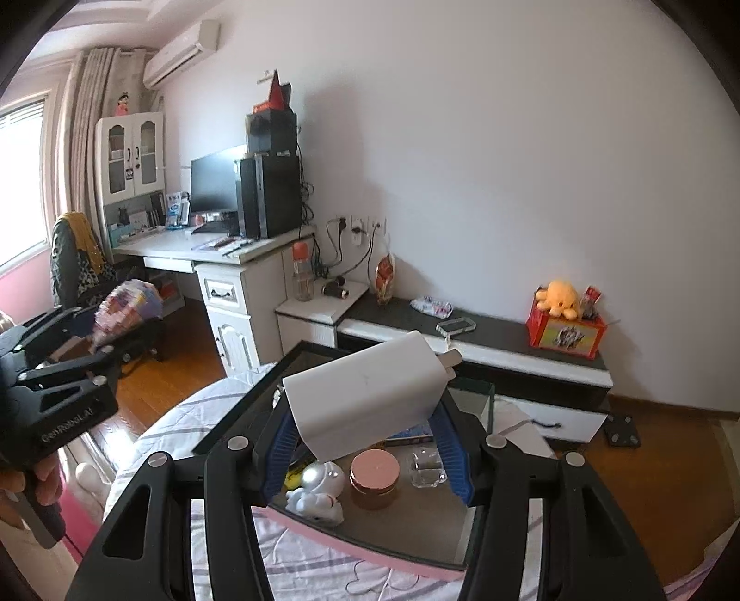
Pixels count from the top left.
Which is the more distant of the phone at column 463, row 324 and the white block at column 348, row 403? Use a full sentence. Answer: Of the two, the phone at column 463, row 324 and the white block at column 348, row 403, the farther is the phone.
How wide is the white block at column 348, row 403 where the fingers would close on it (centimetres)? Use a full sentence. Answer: The white block at column 348, row 403 is approximately 4.9cm in width.
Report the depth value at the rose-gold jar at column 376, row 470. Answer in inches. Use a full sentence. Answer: Measured from the camera, the rose-gold jar at column 376, row 470 is 9.0in away.
